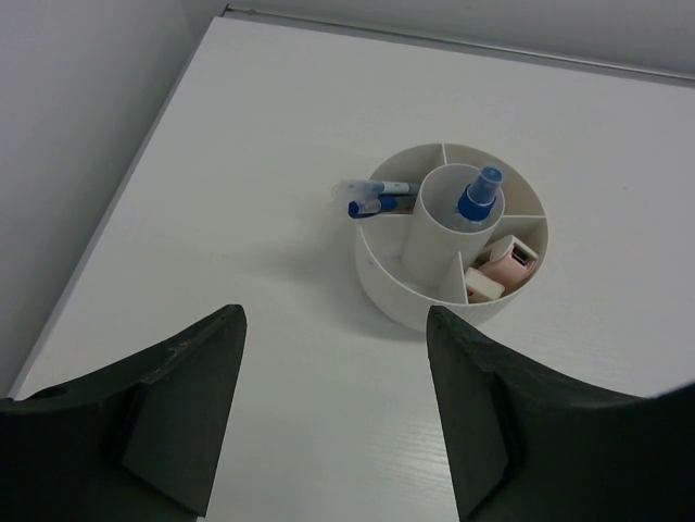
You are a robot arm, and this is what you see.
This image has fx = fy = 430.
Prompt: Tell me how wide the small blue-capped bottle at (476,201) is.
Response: around 2.3 cm

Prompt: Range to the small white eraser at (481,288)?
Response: around 31.2 cm

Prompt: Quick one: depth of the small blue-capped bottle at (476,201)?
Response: around 28.3 cm

